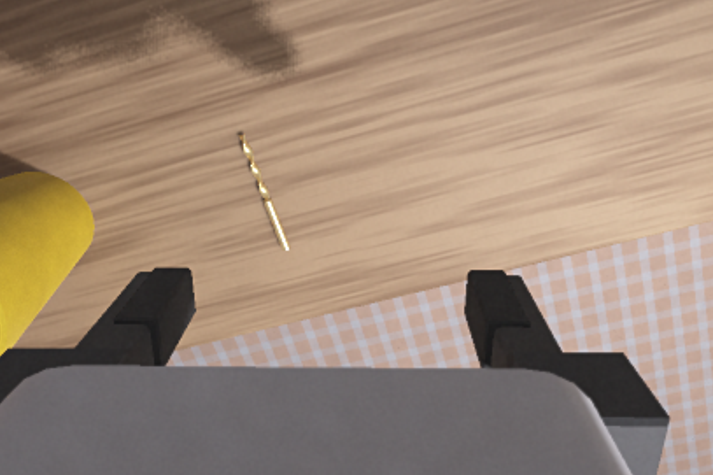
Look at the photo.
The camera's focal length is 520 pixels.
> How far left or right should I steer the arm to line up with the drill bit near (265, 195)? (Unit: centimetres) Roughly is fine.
Something like 4 centimetres to the left.
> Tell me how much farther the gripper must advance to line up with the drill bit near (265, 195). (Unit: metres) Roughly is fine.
About 0.13 metres, forward only.
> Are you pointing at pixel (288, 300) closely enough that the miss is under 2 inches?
No
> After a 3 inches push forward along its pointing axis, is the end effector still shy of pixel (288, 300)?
Yes
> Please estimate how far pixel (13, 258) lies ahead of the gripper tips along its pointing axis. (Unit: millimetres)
About 64 millimetres, forward only.
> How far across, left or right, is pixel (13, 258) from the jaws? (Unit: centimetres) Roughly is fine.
14 centimetres to the left or so.
